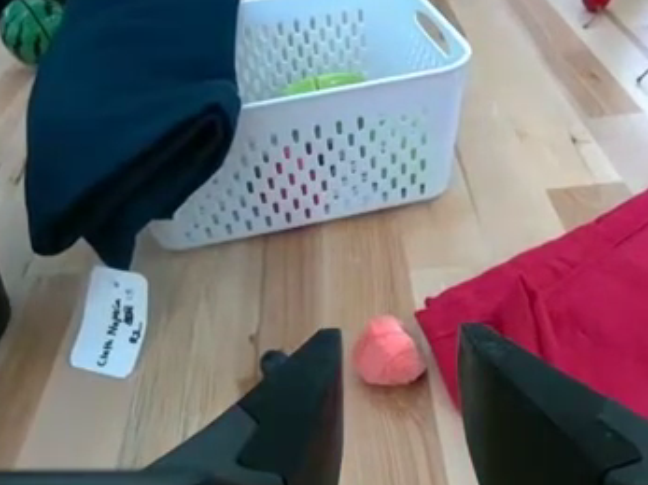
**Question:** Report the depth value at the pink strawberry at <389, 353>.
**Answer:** 0.254 m.

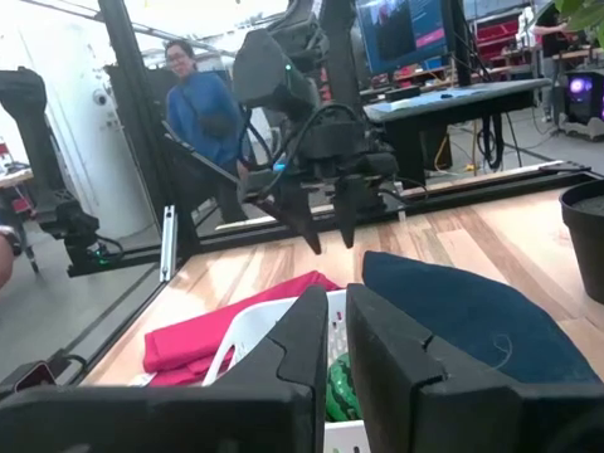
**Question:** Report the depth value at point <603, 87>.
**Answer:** 3.483 m.

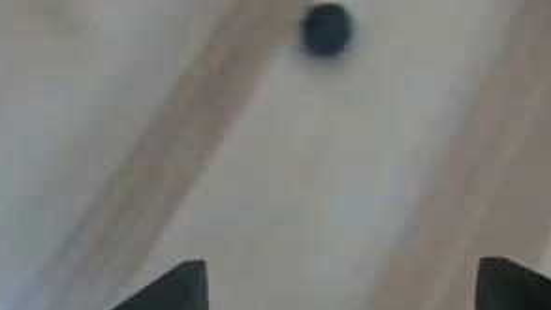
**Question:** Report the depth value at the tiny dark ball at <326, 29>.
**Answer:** 0.174 m.

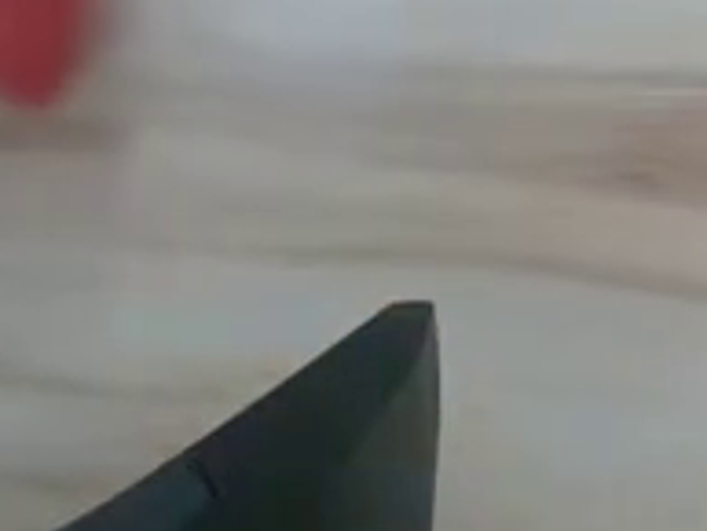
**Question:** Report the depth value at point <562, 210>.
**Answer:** 0.230 m.

